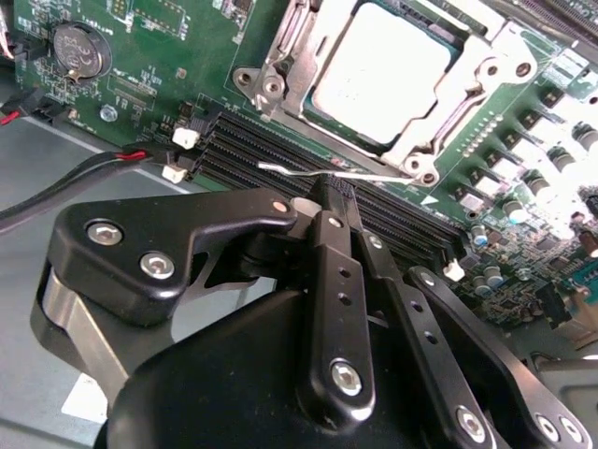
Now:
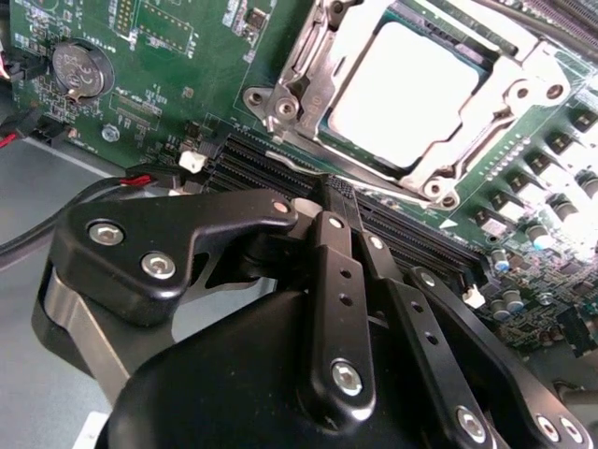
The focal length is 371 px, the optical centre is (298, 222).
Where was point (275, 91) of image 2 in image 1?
[262, 71]
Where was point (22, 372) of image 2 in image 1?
[26, 323]
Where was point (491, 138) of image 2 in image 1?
[465, 115]
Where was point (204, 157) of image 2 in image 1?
[196, 134]
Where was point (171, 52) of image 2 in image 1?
[165, 35]
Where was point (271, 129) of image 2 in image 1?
[259, 108]
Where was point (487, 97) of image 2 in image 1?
[459, 75]
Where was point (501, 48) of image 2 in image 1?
[471, 27]
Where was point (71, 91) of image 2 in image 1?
[71, 71]
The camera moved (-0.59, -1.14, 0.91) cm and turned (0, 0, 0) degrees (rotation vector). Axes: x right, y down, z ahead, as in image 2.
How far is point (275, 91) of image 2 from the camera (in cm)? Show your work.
In image 1: (262, 71)
Lens distortion: small
Without the rotation = (262, 71) rotated by (0, 0, 0) degrees = (262, 71)
Disparity in y = 71 - 91 = -20 px
Pixels from centre = 71 - 222 = -151 px
Depth = (focal length * move down - pixels from centre * move ahead) / disparity = (371 * (-1.14) - (-151) * 0.91) / (-20) = (-422.94 - (-137.41)) / (-20) = -285.53 / (-20) = 14.3 cm
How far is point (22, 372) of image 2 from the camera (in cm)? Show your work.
In image 1: (26, 323)
Lens distortion: small
Without the rotation = (26, 323) rotated by (0, 0, 0) degrees = (26, 323)
Disparity in y = 323 - 372 = -49 px
Pixels from centre = 323 - 222 = 101 px
Depth = (focal length * move down - pixels from centre * move ahead) / disparity = (371 * (-1.14) - 101 * 0.91) / (-49) = (-422.94 - 91.91) / (-49) = -514.85 / (-49) = 10.5 cm
